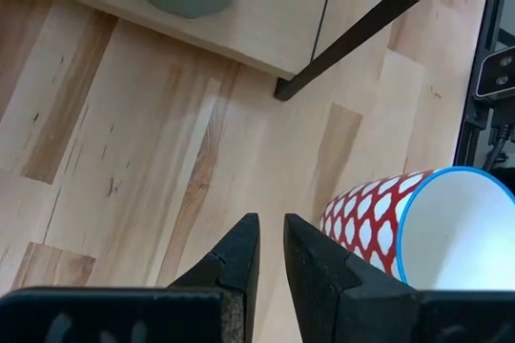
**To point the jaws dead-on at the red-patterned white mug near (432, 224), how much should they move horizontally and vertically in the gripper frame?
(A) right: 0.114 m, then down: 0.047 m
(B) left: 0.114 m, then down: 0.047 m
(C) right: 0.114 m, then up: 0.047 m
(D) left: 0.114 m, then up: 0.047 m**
A

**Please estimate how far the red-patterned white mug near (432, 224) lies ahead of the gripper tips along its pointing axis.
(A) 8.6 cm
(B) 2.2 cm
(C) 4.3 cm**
A

